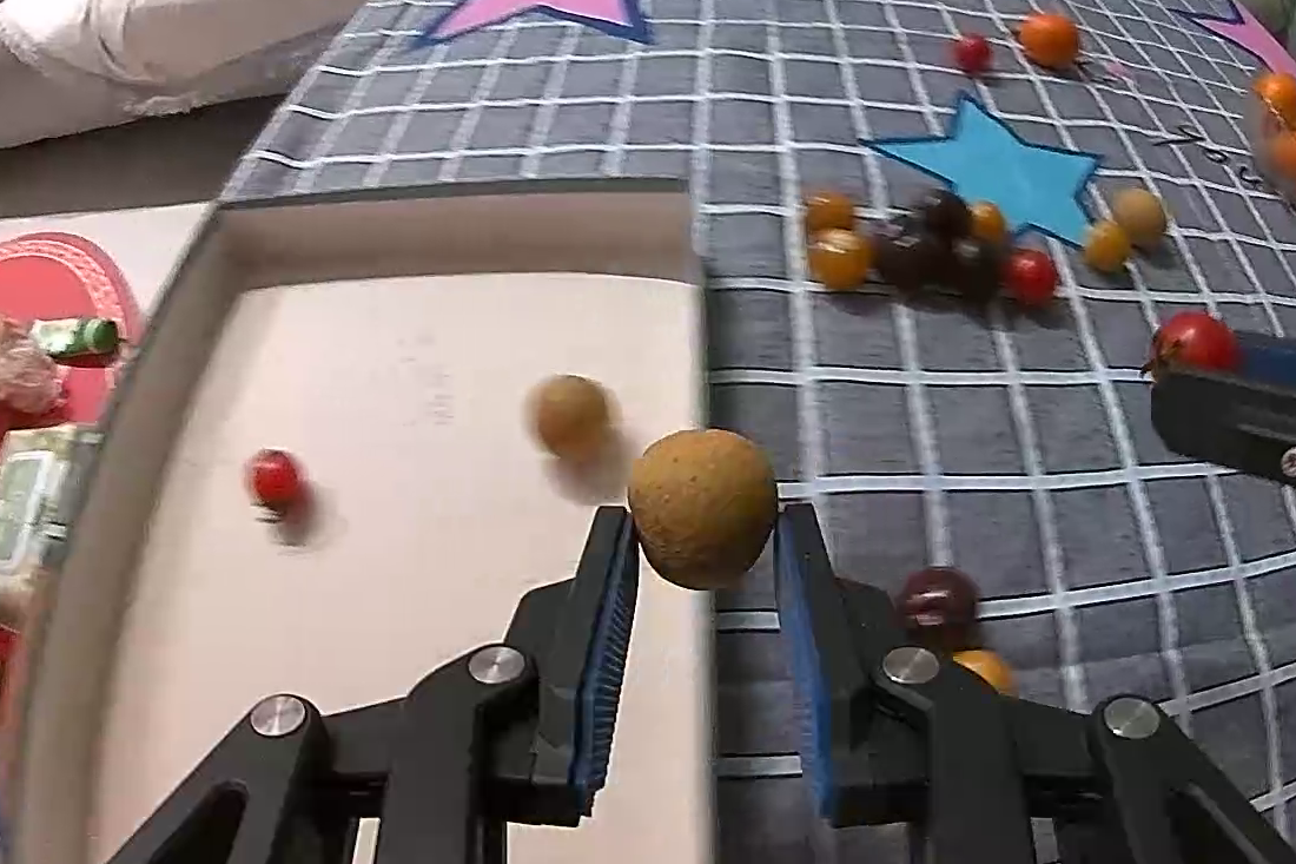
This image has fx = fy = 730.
3D dist the small tomato seen at <276, 479> to the white tray seen at <453, 231>: 11.8 cm
nearer the camera, the small tomato or the white tray: the small tomato
viewer distance to the tan round fruit seen at <702, 508>: 10.9 cm
the dark fruit seen at <936, 597> camera range: 18.0 cm
required jaw opening for the tan round fruit seen at <702, 508>: 2.3 cm
the blue star depth (from camera): 32.6 cm
